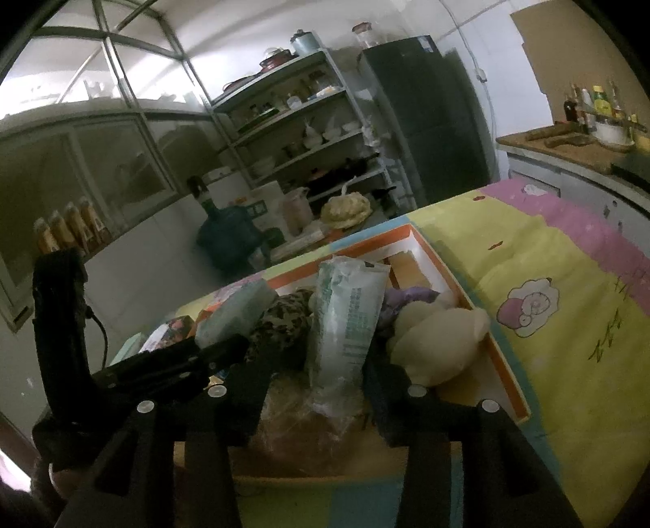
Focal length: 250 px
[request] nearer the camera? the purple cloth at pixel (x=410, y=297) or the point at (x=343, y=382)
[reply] the point at (x=343, y=382)
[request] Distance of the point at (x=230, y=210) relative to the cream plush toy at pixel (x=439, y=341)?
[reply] 1027 mm
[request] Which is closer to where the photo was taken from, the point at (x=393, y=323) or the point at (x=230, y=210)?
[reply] the point at (x=393, y=323)
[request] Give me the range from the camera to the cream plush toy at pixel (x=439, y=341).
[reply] 116 mm
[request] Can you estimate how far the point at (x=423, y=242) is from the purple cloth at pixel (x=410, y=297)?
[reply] 79 mm
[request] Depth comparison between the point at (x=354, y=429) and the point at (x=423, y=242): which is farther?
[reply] the point at (x=423, y=242)
